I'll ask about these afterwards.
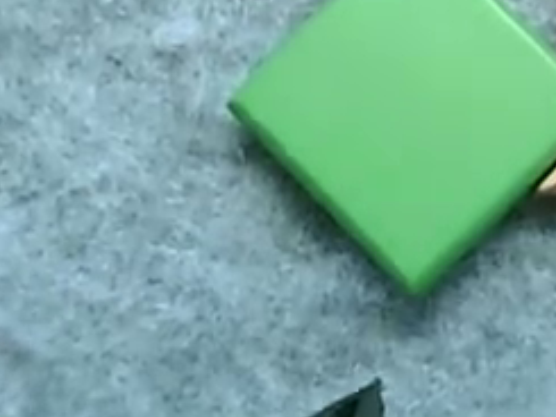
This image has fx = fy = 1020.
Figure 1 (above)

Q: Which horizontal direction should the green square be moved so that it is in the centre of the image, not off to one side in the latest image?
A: Left.
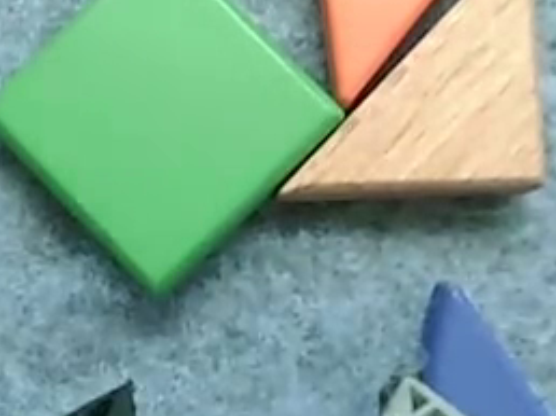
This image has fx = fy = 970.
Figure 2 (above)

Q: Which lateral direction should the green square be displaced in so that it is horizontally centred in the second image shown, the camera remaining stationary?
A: Right.
